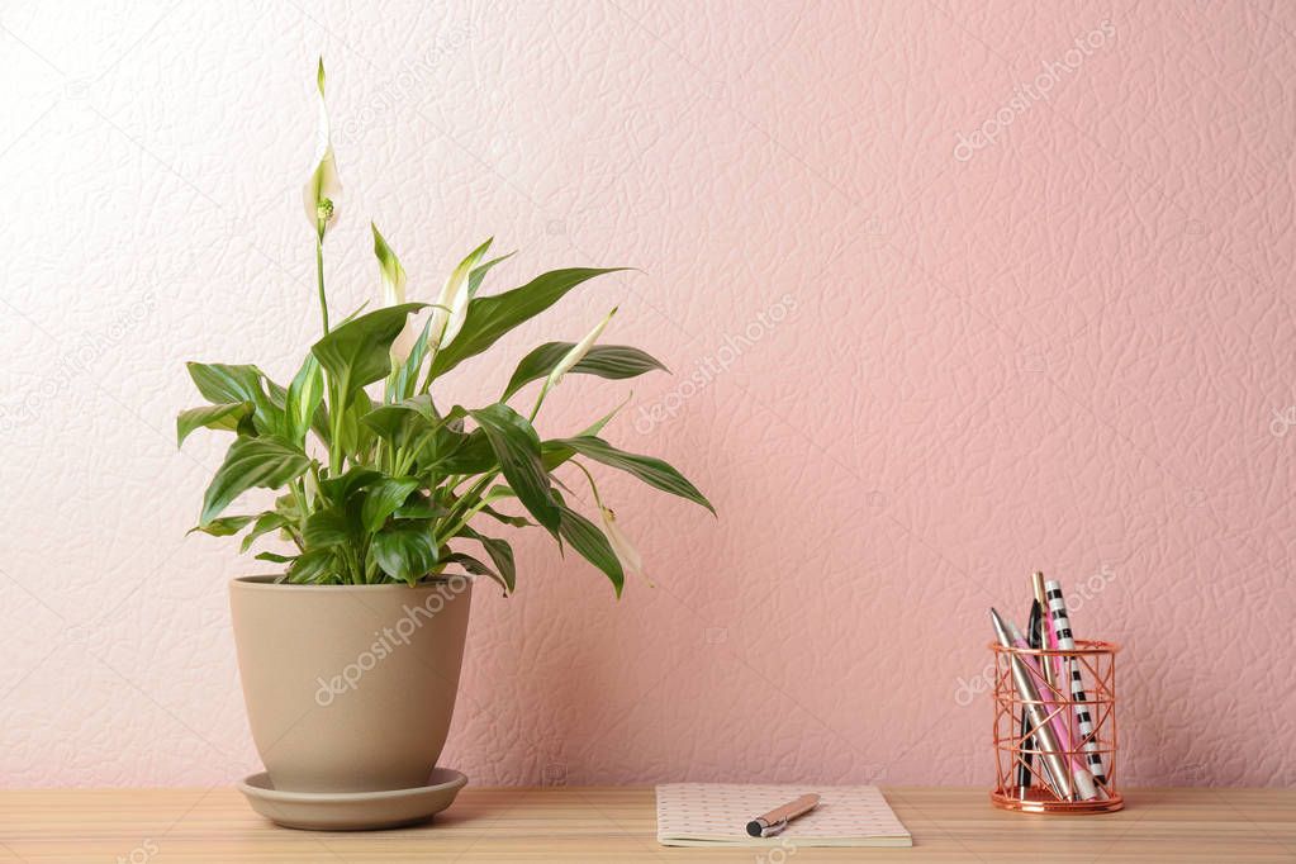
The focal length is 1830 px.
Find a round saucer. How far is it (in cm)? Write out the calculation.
Pixel: (352, 805)
Endpoints: (251, 807), (454, 800)
Size in the image = √((454 - 251)² + (807 - 800)²) = 203 px
True size ≈ 12.1 cm
Distance = focal length × true size / size in the image = 1830 × 12.1 / 203 = 109.1 cm
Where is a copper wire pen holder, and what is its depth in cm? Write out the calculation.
Pixel: (1067, 712)
Endpoints: (1045, 812), (1077, 639)
Size in the image = √((1077 - 1045)² + (812 - 639)²) = 176 px
True size ≈ 11.4 cm
Distance = focal length × true size / size in the image = 1830 × 11.4 / 176 = 118.5 cm
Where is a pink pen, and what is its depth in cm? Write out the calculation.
Pixel: (1055, 718)
Endpoints: (1010, 621), (1091, 800)
Size in the image = √((1091 - 1010)² + (800 - 621)²) = 196 px
True size ≈ 12.5 cm
Distance = focal length × true size / size in the image = 1830 × 12.5 / 196 = 116.7 cm
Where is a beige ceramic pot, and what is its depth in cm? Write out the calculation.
Pixel: (349, 678)
Endpoints: (242, 683), (457, 675)
Size in the image = √((457 - 242)² + (683 - 675)²) = 215 px
True size ≈ 12.9 cm
Distance = focal length × true size / size in the image = 1830 × 12.9 / 215 = 109.8 cm
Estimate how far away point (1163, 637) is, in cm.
126.4
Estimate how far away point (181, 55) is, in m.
1.29
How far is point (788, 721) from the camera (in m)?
1.26
